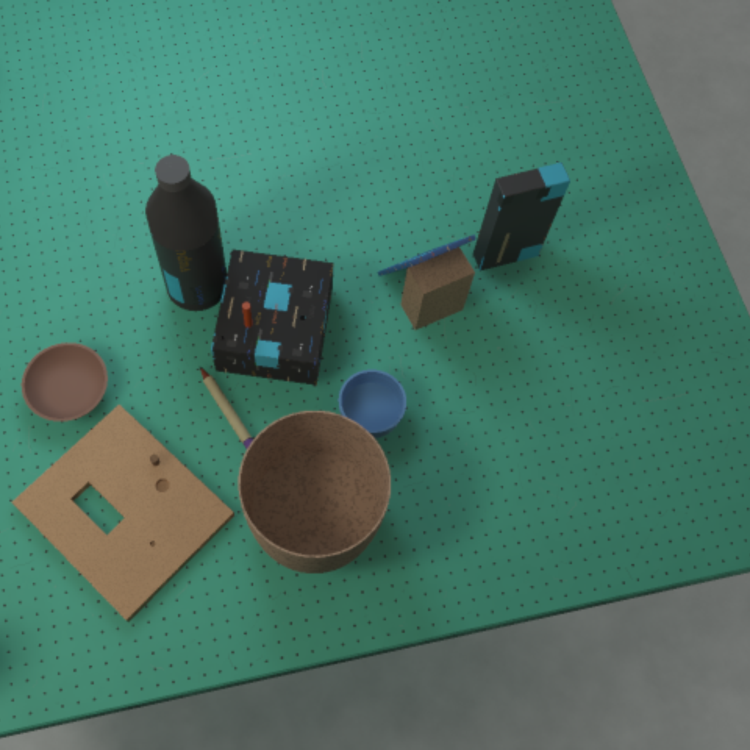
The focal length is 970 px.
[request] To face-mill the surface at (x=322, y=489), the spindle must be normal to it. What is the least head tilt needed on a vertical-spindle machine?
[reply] about 0 degrees
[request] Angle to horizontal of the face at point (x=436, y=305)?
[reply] about 90 degrees
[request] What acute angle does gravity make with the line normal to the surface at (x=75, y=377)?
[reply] about 1 degree
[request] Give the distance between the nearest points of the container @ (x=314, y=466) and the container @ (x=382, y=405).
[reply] about 2 centimetres
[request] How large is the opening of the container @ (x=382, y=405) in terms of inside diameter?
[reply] about 6 centimetres
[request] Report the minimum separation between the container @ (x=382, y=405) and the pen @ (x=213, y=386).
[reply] about 9 centimetres
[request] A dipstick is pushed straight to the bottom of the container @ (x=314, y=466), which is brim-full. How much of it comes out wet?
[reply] about 9 centimetres
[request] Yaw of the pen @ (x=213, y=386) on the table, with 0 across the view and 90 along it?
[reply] about 56 degrees
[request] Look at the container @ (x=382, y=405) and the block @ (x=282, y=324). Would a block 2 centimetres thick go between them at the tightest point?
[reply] yep
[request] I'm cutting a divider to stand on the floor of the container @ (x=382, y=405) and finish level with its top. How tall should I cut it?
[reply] about 2 centimetres
